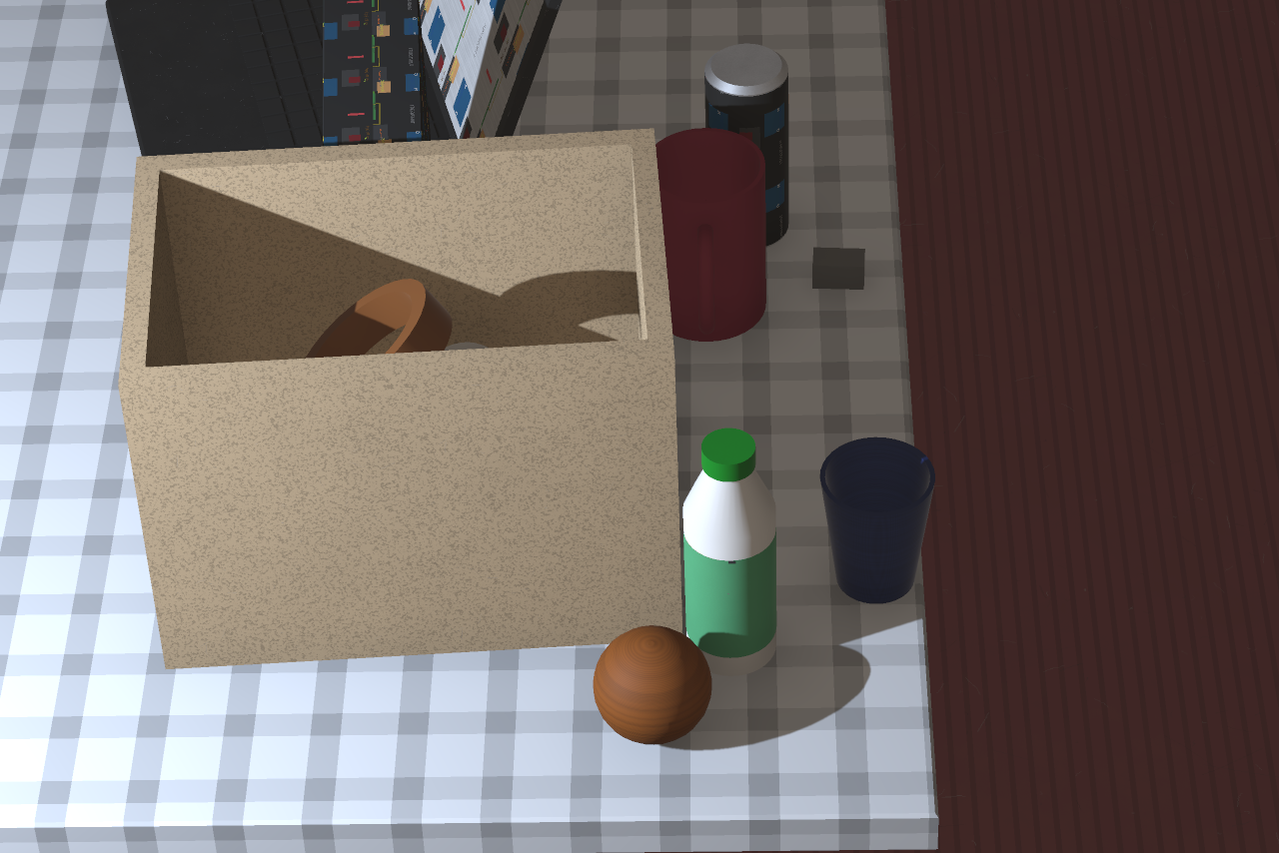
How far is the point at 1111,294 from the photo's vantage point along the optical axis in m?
3.283

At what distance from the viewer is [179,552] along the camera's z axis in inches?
80.62

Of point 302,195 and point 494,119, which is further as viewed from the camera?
point 494,119

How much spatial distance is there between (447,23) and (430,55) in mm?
35

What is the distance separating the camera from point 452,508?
2036 mm

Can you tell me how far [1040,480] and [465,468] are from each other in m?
1.174

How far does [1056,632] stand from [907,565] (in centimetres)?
87.9

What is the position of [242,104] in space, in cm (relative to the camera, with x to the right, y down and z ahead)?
(-27.1, -22.0, 248.8)

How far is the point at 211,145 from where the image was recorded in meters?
2.455

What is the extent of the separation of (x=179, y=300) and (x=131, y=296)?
149mm

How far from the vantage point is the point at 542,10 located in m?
2.315

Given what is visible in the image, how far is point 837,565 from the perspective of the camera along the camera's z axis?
6.981 ft

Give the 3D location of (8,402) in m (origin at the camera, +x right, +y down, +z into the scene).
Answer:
(-0.396, -0.015, 2.286)

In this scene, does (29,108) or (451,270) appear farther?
(29,108)

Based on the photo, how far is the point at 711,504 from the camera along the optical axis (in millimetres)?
2016

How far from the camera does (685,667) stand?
6.621 ft

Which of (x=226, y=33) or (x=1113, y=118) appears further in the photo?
(x=1113, y=118)
